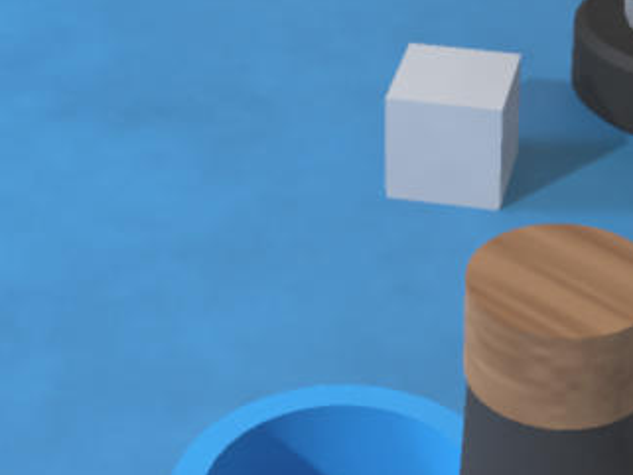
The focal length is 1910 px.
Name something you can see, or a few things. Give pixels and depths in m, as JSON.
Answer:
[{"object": "block", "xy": [452, 127], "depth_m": 0.710}]

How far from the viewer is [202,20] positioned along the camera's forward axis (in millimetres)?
860

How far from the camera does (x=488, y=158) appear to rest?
2.342 ft

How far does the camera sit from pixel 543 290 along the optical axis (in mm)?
287

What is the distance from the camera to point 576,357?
0.280 metres

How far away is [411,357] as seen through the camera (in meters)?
0.652

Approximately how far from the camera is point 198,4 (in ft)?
2.864
